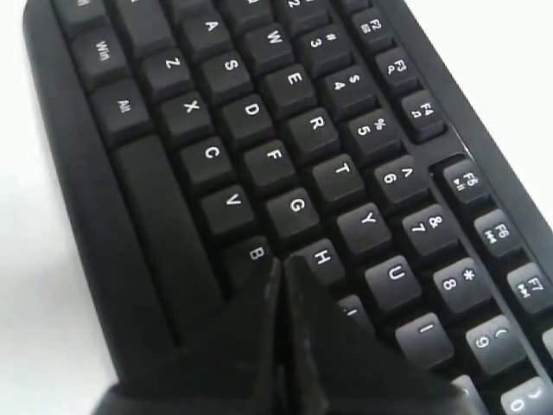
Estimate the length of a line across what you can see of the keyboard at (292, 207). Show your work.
True span ≈ 15.7 cm
Edge pixels: (66, 207), (535, 207)
Apparent span = 535 - 66 = 469 px
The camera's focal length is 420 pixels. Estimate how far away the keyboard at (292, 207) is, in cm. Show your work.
Depth = focal length · true span / apparent span = 420 · 15.7 / 469 = 14.1 cm
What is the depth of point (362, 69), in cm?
15.6
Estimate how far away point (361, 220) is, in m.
0.138
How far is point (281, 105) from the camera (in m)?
0.150
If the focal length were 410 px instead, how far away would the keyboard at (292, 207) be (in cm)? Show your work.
Depth = focal length · true span / apparent span = 410 · 15.7 / 469 = 13.7 cm
